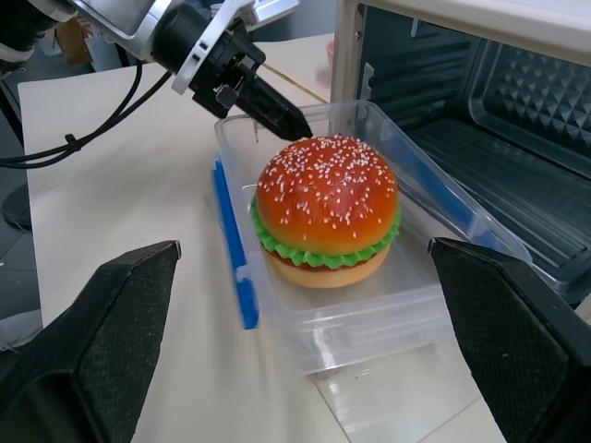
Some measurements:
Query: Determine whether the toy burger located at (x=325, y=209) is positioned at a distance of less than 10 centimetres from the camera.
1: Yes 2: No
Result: 2
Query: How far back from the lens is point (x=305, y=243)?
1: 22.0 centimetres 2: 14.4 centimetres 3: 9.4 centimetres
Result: 1
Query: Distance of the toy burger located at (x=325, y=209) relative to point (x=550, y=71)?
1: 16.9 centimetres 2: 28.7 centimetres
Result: 2
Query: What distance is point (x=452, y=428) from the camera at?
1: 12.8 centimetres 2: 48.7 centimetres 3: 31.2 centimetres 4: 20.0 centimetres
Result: 4
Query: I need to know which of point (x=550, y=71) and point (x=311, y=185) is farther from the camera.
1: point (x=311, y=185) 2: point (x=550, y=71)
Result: 2
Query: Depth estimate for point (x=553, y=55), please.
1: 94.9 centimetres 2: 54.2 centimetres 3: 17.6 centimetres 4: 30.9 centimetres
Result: 3
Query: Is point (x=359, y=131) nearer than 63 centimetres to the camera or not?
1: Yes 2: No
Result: 1
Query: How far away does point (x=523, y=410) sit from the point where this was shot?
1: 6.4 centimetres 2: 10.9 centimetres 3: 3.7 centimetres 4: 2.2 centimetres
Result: 1
